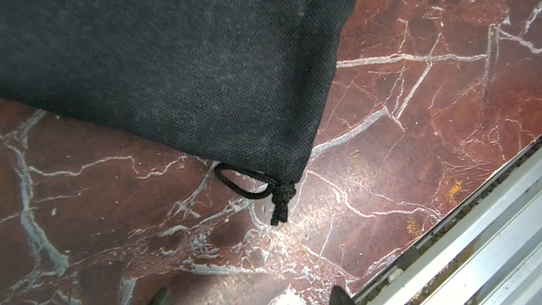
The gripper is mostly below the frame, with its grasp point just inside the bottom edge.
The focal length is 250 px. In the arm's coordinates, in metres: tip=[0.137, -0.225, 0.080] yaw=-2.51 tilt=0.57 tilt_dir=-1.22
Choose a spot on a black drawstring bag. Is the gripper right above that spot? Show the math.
Black drawstring bag: at (169, 36)
Going straight down, the gripper lands at: (231, 244)
Offset right in the image ≈ -0.034 m
Offset up in the image ≈ 0.101 m
Image right, in the arm's axes = (cos(yaw), sin(yaw)) = (cos(-2.51), sin(-2.51)) = (-0.807, -0.590)
Image up, in the arm's axes = (-sin(yaw), cos(yaw)) = (0.590, -0.807)
Move = offset right * image right + offset up * image up = -0.034 * (-0.807, -0.590) + 0.101 * (0.590, -0.807) = (0.087, -0.061) m
Target = tip + move = (0.137, -0.225) + (0.087, -0.061) = (0.224, -0.286) m
Distance to move = sqrt(0.087^2 + (-0.061)^2) = 0.106 m
Lined up (within 0.02 m)? 0.106 >= 0.02, so no
